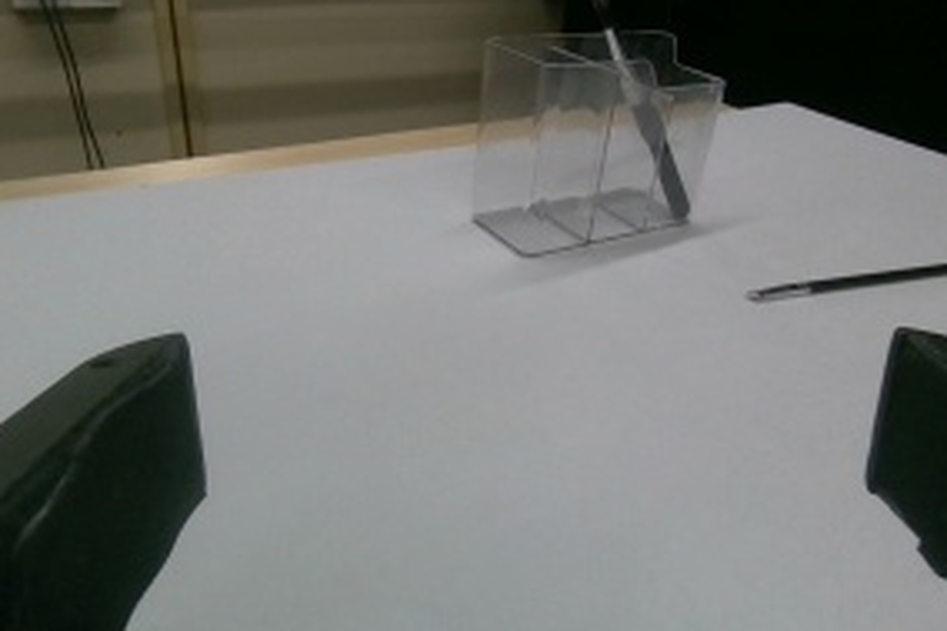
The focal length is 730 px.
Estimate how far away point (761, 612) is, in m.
0.204
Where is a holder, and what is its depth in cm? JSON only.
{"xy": [595, 121], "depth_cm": 35.9}
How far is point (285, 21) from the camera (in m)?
1.476
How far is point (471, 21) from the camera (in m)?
1.710
